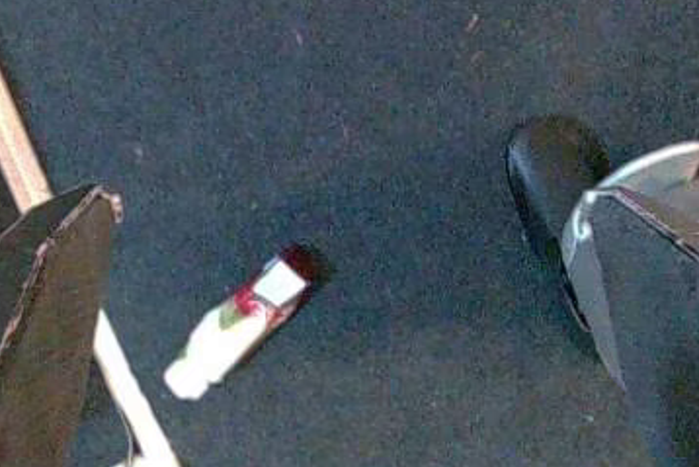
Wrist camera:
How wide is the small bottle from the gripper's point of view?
approx. 4.4 cm
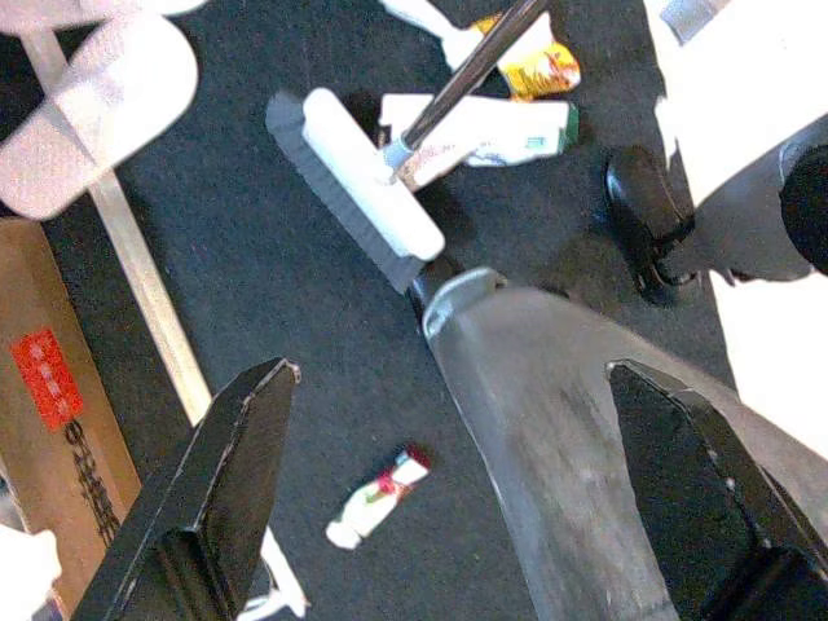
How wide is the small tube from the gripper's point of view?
approx. 4.6 cm
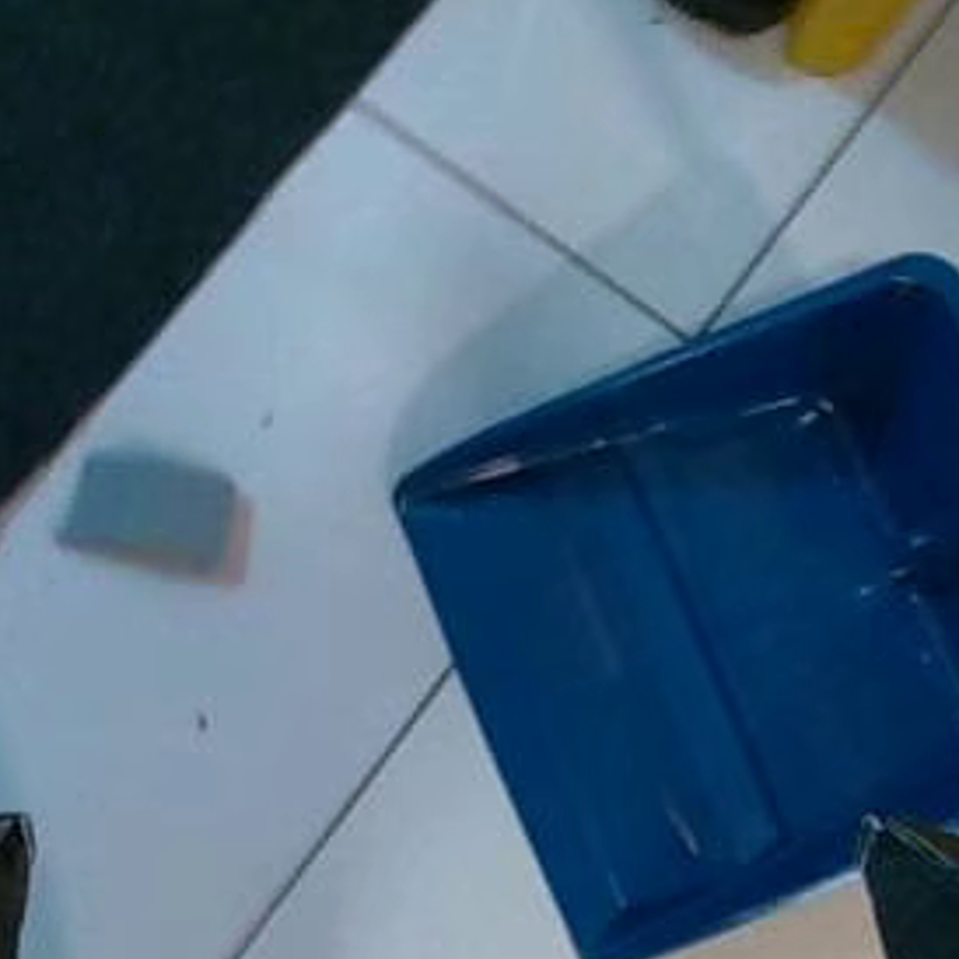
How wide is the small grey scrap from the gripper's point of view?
approx. 6.0 cm
